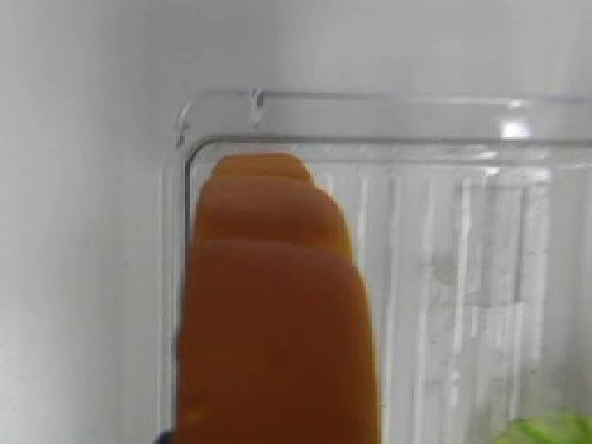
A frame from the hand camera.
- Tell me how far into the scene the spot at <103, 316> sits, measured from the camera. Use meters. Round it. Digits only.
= 0.26
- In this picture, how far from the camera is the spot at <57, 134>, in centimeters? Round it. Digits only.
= 25
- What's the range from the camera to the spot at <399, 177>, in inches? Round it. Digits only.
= 11
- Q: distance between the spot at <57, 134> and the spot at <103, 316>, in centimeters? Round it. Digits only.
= 6
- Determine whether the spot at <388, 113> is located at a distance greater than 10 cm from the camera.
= yes
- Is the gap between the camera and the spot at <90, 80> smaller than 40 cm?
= yes
